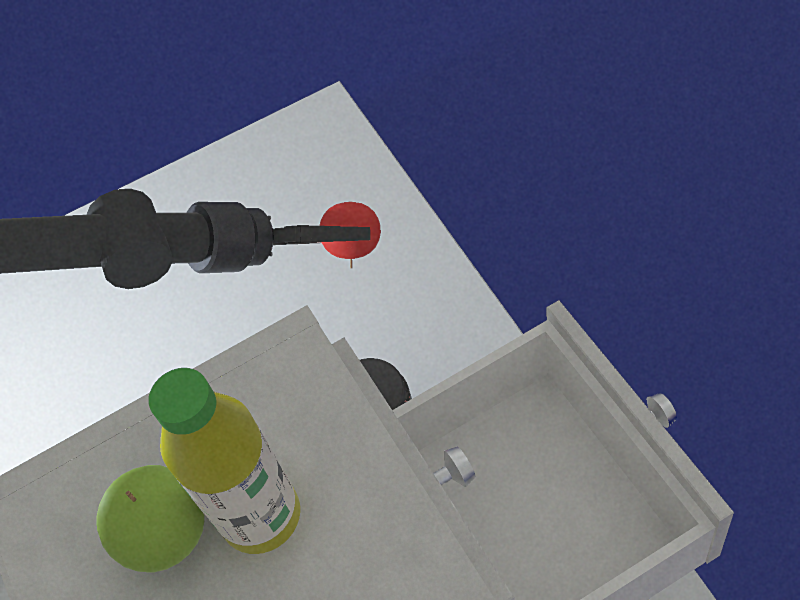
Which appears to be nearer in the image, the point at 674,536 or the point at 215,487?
the point at 215,487

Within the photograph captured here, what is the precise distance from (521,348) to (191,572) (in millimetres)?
334

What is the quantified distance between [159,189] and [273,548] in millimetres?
1012

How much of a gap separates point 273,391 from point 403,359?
65.8cm

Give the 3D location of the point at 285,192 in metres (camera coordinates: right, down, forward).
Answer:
(-0.163, -0.153, 1.515)

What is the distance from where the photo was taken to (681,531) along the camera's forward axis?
2.605ft

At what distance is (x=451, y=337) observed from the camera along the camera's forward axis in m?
1.348

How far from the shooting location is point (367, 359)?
117.8 centimetres

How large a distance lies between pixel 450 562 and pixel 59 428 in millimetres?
879

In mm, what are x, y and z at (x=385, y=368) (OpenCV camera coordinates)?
(-16, 75, 1168)

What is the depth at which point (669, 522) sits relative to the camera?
31.88 inches

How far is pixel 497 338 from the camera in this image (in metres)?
1.337

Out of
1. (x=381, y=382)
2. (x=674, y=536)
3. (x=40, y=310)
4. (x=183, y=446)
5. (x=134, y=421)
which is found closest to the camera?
(x=183, y=446)

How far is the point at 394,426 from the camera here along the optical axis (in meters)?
0.682

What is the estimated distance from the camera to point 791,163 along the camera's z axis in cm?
257.7

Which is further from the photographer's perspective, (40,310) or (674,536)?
(40,310)

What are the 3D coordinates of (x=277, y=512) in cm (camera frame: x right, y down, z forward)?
(-6.9, 12.0, 60.3)

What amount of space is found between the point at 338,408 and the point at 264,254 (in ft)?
1.295

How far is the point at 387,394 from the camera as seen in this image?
45.29 inches

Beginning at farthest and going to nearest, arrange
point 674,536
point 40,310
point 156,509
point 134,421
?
point 40,310 > point 674,536 > point 134,421 > point 156,509

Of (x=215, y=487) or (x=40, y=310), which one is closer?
(x=215, y=487)

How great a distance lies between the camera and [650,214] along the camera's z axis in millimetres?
2555

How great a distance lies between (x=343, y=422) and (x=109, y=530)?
15.5 cm
